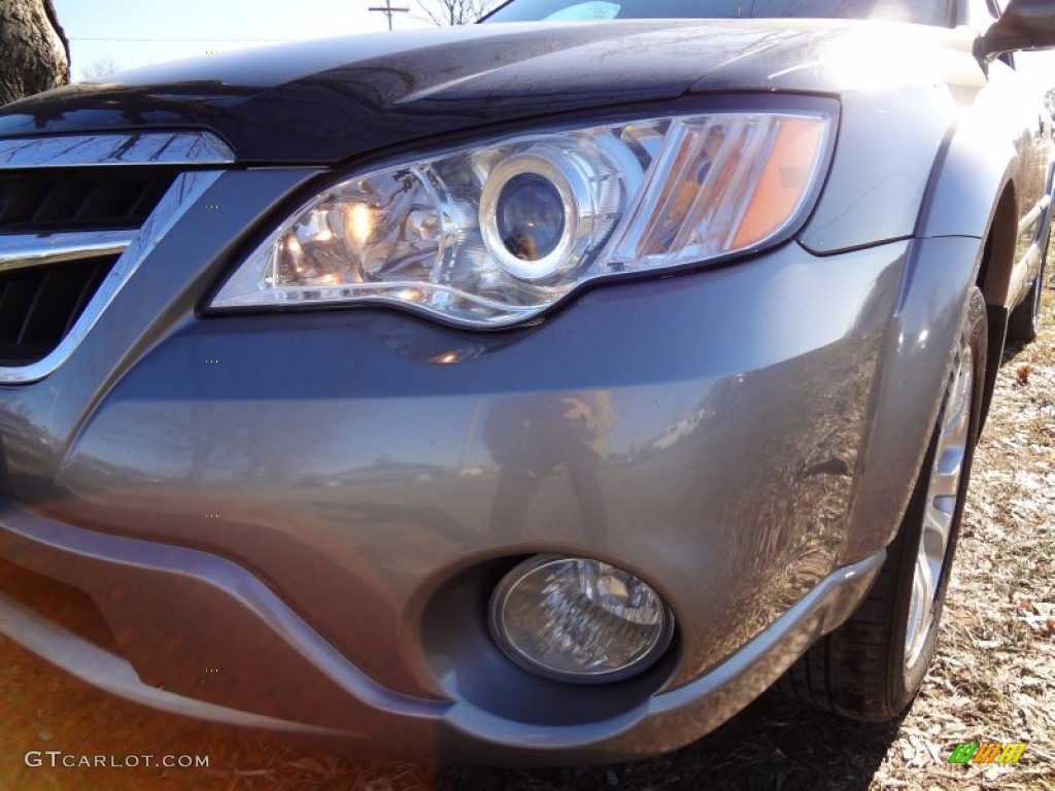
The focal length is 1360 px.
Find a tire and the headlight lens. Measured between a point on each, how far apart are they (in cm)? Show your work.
Tire: at (912, 566), depth: about 140.3 cm
Headlight lens: at (541, 217), depth: about 122.8 cm
Offset across the image: about 51.0 cm
Depth offset = 140.3 - 122.8 = 17.5 cm
Straight-line distance = sqrt(offset across the image^2 + depth offset^2) = sqrt(51.0^2 + 17.5^2) = 53.9 cm
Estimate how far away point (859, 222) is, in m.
1.239
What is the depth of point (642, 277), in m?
1.174
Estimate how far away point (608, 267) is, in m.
1.187
